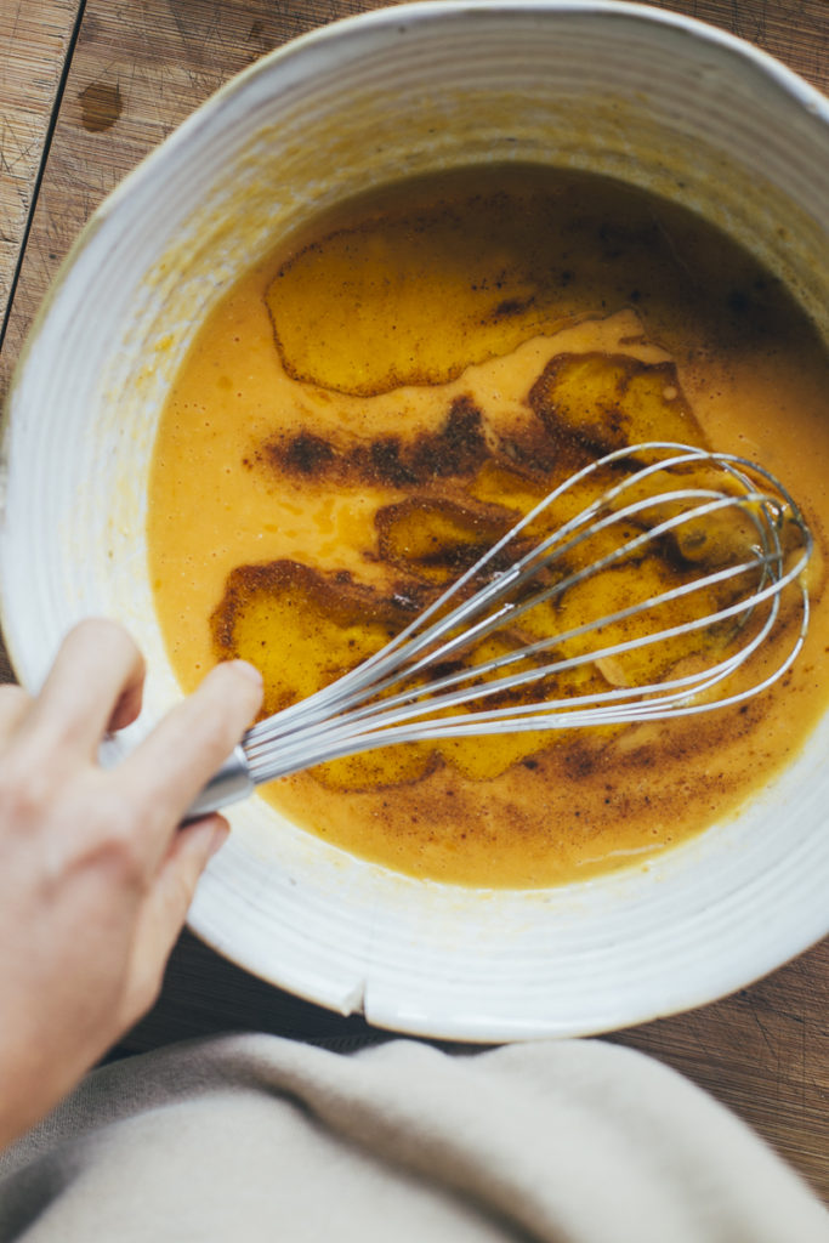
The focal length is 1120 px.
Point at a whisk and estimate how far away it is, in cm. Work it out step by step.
Pixel: (548, 580)
Edges: (189, 815), (800, 521)
Size in pixels = √((800 − 189)² + (815 − 521)²) = 678 px
Actual size ≈ 19.0 cm
Depth = focal length × actual size / size in pixels = 1120 × 19.0 / 678 = 31.4 cm
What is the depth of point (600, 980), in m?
0.285
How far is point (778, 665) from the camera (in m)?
0.318
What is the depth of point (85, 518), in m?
0.297
